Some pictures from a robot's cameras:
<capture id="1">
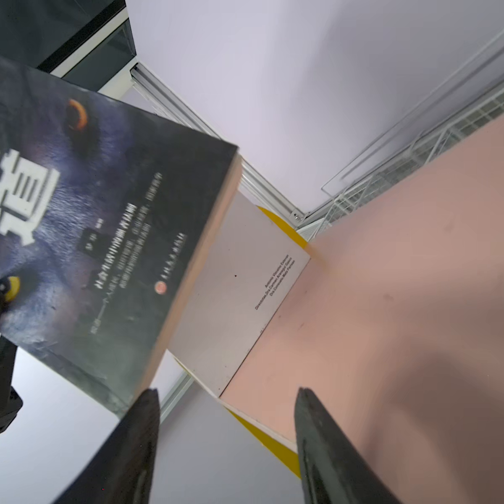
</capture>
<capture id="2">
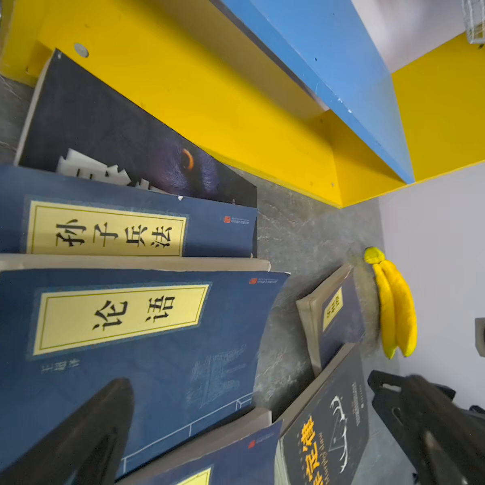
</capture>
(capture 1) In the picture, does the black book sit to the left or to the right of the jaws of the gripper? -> left
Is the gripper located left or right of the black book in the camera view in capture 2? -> left
